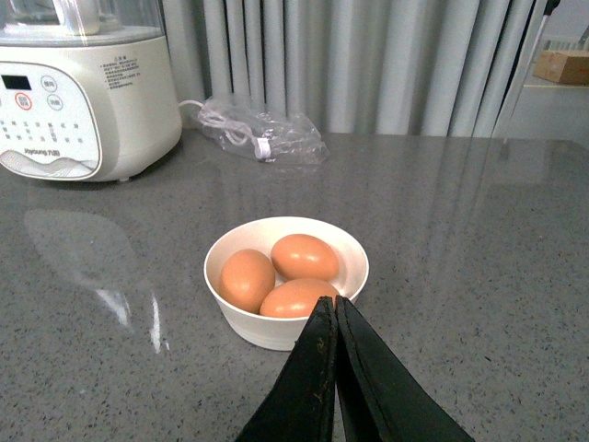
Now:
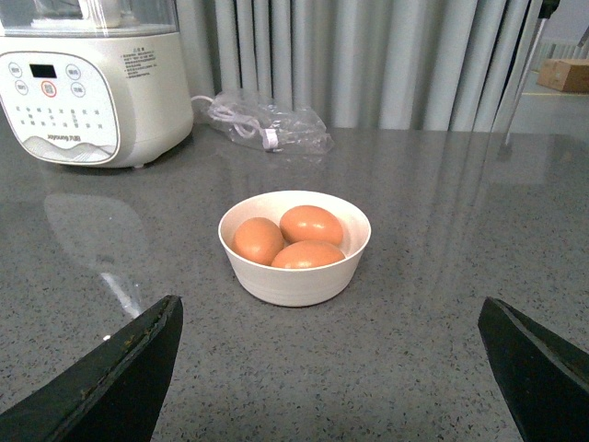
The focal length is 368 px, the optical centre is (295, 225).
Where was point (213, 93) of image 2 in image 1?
[203, 96]
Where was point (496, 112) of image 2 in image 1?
[497, 117]
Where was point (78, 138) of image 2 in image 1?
[57, 153]
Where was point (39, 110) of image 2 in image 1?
[14, 123]
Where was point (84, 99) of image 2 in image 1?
[62, 112]
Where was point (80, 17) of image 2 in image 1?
[56, 22]
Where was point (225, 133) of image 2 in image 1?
[215, 140]
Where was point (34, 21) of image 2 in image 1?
[7, 27]
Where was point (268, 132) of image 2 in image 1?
[260, 141]
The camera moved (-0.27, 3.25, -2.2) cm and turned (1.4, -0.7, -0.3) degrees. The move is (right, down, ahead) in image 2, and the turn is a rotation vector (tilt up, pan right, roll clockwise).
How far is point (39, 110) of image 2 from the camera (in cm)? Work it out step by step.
Match in image 1: (14, 123)
Lens distortion: small
Without the rotation = (14, 123) rotated by (-1.4, 0.7, 0.3) degrees = (23, 132)
Parallax in y = 132 - 110 = 22 px
Pixels from centre = 132 - 225 = -93 px
Depth = (focal length · move down - pixels from centre · move ahead) / parallax = (368 · 3.25 - (-93) · (-2.2)) / 22 = (1196 - 204.6) / 22 = 991.4 / 22 = 45.1 cm
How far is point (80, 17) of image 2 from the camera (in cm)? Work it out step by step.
Match in image 1: (56, 22)
Lens distortion: small
Without the rotation = (56, 22) rotated by (-1.4, 0.7, 0.3) degrees = (66, 34)
Parallax in y = 34 - 17 = 17 px
Pixels from centre = 34 - 225 = -191 px
Depth = (focal length · move down - pixels from centre · move ahead) / parallax = (368 · 3.25 - (-191) · (-2.2)) / 17 = (1196 - 420.2) / 17 = 775.8 / 17 = 45.6 cm
